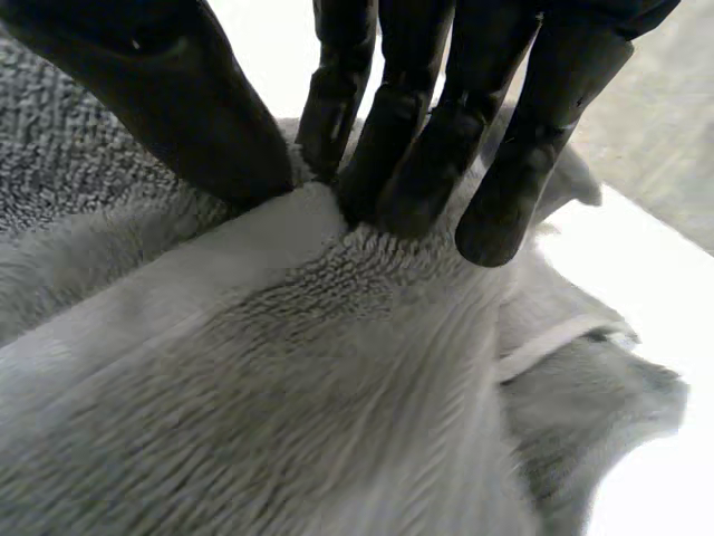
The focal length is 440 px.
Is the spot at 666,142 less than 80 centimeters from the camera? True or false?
true

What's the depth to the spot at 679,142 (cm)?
52.2 centimeters

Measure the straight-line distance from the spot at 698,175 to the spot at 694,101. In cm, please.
8.7 centimeters

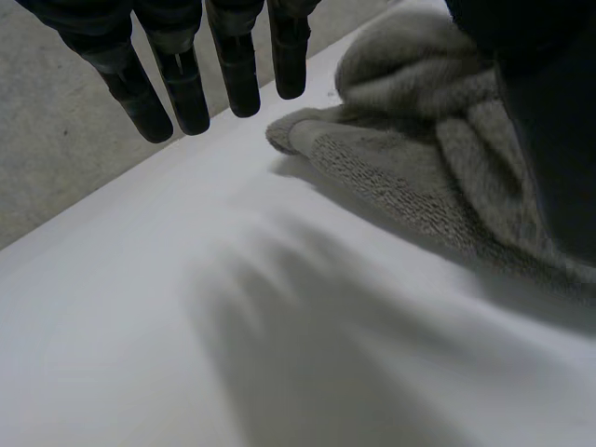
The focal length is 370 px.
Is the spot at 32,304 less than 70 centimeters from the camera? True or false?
true

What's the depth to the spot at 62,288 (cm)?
38.5 centimeters

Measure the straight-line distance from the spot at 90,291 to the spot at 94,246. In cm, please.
10.0 centimeters

